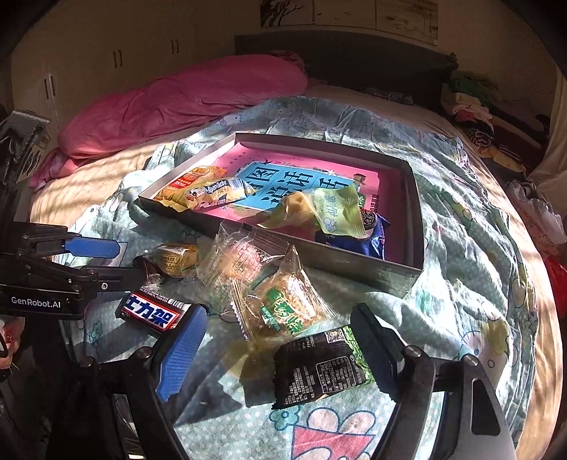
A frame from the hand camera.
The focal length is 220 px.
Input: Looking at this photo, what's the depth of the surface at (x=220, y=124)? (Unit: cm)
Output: 52.6
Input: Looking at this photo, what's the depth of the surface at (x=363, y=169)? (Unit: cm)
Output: 31.5
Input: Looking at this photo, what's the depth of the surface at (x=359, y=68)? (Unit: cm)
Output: 147.6
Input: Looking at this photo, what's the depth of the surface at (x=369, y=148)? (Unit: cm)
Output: 40.8
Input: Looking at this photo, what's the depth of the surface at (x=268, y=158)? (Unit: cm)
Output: 34.7
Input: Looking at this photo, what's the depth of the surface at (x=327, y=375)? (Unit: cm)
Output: 10.9
